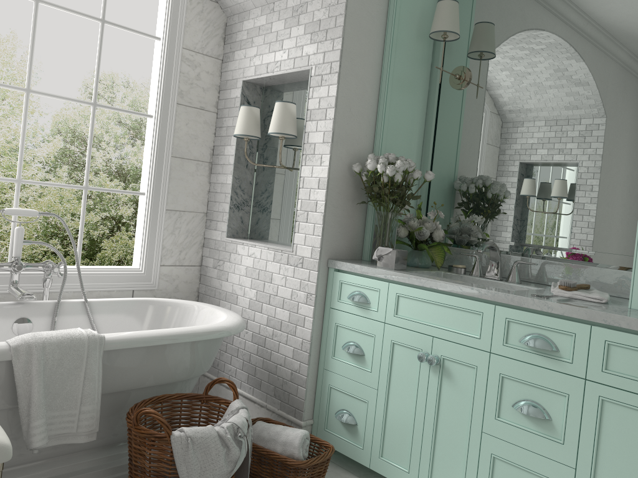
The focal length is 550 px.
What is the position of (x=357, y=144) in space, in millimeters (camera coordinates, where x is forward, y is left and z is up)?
(3282, -232, 427)

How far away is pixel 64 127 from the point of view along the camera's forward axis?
8.14m

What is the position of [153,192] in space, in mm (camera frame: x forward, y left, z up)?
(3705, 1110, 156)

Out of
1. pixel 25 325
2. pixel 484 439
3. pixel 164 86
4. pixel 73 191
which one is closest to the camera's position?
pixel 484 439

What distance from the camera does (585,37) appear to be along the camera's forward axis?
2935 mm

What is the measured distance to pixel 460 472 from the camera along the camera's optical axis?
2.49 metres

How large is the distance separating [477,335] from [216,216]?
2.09 metres

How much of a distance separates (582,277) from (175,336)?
6.81 feet

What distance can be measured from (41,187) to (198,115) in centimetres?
517

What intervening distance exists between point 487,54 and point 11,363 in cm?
297

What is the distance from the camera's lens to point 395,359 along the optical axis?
110 inches

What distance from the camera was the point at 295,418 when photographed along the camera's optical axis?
3.18 m

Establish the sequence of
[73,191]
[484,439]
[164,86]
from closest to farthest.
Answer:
1. [484,439]
2. [164,86]
3. [73,191]

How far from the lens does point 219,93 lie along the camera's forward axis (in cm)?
400

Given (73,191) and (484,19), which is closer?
(484,19)

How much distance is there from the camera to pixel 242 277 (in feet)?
11.9

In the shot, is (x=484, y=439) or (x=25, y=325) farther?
(x=25, y=325)

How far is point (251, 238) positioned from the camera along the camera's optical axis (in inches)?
154

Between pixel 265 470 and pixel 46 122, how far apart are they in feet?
22.8

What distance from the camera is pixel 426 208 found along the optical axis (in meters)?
3.58

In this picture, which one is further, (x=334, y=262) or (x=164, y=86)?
(x=164, y=86)

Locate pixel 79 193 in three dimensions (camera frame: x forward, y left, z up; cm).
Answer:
(836, 363, 34)

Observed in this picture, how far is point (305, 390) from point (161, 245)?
142 cm
